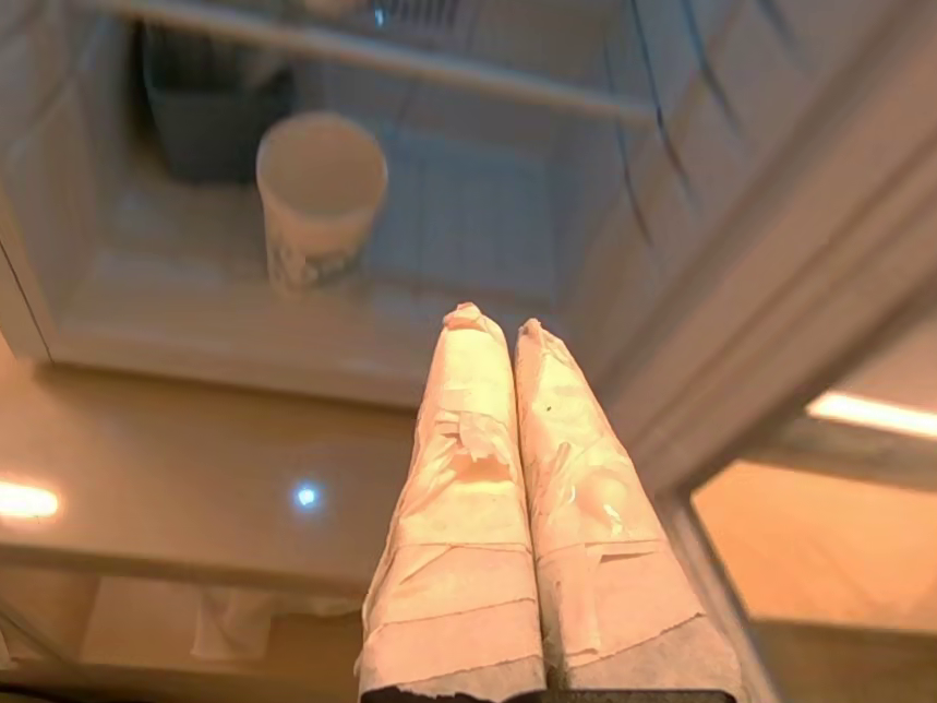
* **the cup - width:** 6.5 cm.
* **the cup depth value:** 38.4 cm.
